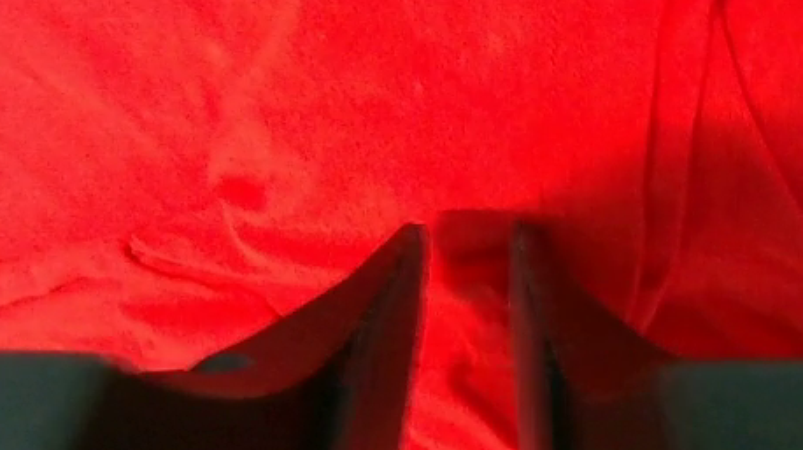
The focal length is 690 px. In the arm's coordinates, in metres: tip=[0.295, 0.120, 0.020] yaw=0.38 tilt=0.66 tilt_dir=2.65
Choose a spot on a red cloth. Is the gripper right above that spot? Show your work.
Red cloth: pixel (700, 0)
Where the gripper would land: (482, 227)
Offset right in the picture ≈ 0.043 m
Offset up in the picture ≈ 0.054 m
Picture right, in the arm's axes = (cos(yaw), sin(yaw)) = (cos(0.38), sin(0.38)) = (0.929, 0.371)
Picture up, in the arm's axes = (-sin(yaw), cos(yaw)) = (-0.371, 0.929)
Move = offset right × picture right + offset up × picture up = 0.043 × (0.929, 0.371) + 0.054 × (-0.371, 0.929) = (0.020, 0.066) m
Target = tip + move = (0.295, 0.120) + (0.020, 0.066) = (0.315, 0.186) m
Distance to move = √(0.020² + 0.066²) = 0.069 m
Lined up (within 0.02 m)? 0.069 ≥ 0.02, so no
